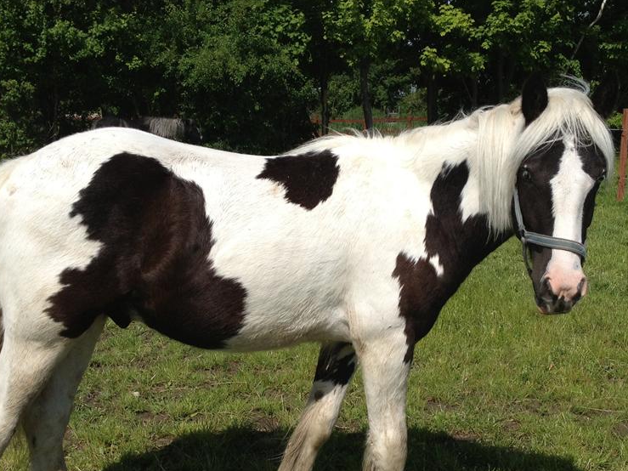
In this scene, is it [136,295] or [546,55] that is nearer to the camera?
[136,295]

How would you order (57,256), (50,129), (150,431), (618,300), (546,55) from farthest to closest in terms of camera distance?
(546,55) → (50,129) → (618,300) → (150,431) → (57,256)

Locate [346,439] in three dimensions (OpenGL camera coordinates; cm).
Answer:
(20, -130, -401)

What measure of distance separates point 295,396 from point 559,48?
2220 centimetres

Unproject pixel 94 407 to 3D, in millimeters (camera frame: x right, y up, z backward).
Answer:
(-1476, -1163, -4341)

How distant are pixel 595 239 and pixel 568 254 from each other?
23.9ft

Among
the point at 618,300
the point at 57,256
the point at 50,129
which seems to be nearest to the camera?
the point at 57,256

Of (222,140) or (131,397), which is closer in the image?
(131,397)

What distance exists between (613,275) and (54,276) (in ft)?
21.5

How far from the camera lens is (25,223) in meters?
2.58

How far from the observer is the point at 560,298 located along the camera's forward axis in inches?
95.6

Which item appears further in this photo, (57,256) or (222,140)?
(222,140)

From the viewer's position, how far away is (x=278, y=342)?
286 centimetres

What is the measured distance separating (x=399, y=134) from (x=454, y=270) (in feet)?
2.48

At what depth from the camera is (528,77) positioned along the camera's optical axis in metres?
2.60

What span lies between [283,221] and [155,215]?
0.52 metres

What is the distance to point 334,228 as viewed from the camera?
9.12 ft

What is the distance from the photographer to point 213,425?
4.12 meters

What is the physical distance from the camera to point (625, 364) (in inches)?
196

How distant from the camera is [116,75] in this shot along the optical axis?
18.7 meters

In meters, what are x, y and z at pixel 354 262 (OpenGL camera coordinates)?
(0.18, -0.12, -2.79)

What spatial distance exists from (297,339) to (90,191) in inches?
41.8

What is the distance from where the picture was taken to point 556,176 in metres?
2.55
